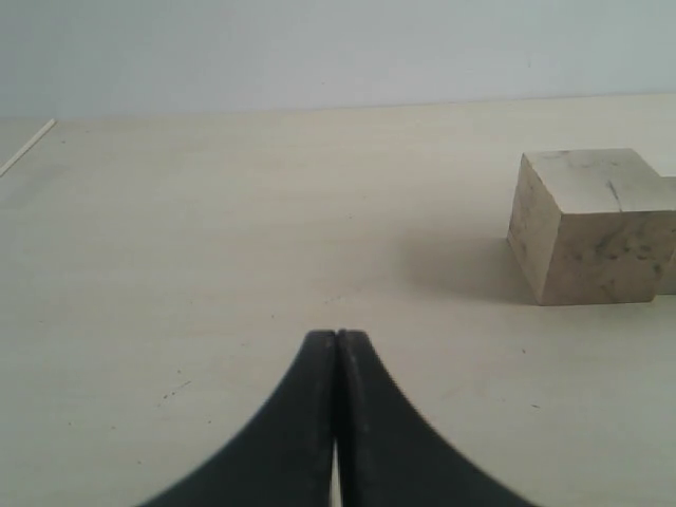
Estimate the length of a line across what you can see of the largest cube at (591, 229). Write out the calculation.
True span ≈ 10.7 cm
Endpoints: (589, 150), (594, 303)
Span in pixels = √((594 - 589)² + (303 - 150)²) = 153 px
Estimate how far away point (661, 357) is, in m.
0.315
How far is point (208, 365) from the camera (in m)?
0.338
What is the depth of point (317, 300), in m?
0.379
